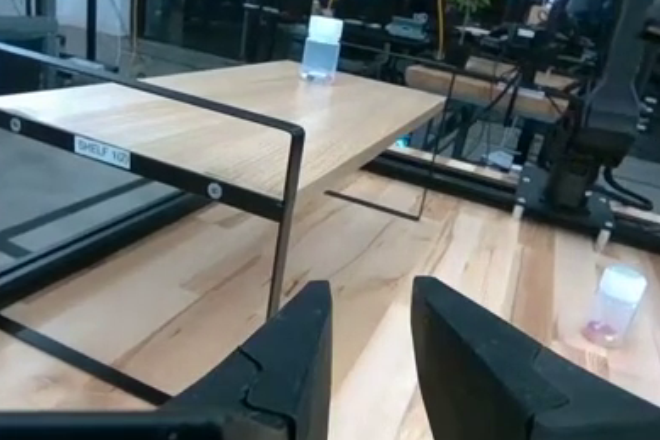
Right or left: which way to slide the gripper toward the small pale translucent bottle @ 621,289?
right
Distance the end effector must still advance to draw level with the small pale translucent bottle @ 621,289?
30.2 cm
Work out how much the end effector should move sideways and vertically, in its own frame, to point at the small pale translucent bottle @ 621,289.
right by 23.6 cm, then down by 16.0 cm
